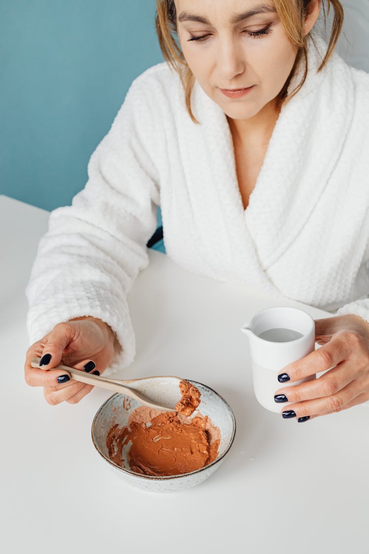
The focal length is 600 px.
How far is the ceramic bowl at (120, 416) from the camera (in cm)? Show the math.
Endpoints: (91, 434), (235, 434)
Physical size ≈ 20.8 cm
Size in the image = 235 - 91 = 144 px
Distance from the camera = focal length · physical size / size in the image = 600 · 20.8 / 144 = 86.7 cm
